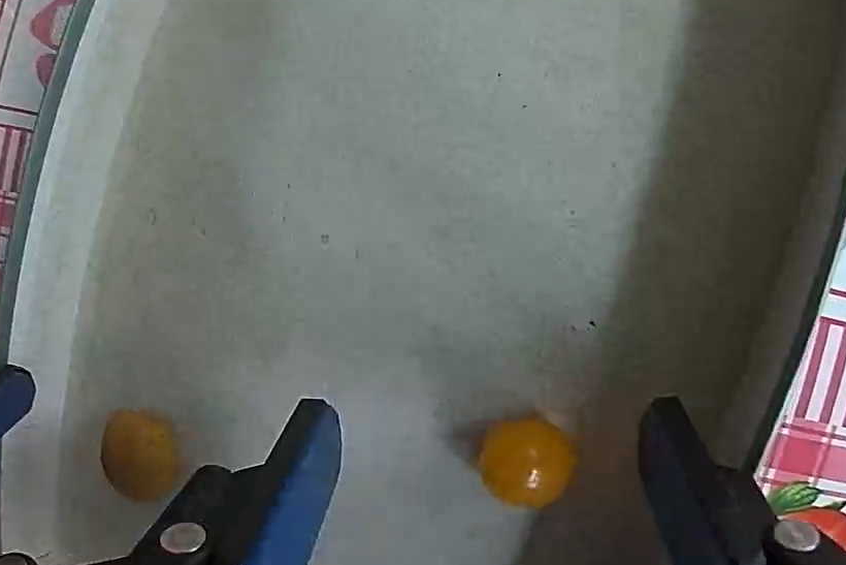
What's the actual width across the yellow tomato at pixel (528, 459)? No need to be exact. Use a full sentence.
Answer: In reality, the yellow tomato at pixel (528, 459) is 20 millimetres wide.
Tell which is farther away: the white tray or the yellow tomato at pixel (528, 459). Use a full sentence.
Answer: Of the white tray and the yellow tomato at pixel (528, 459), the camera is farther from the white tray.
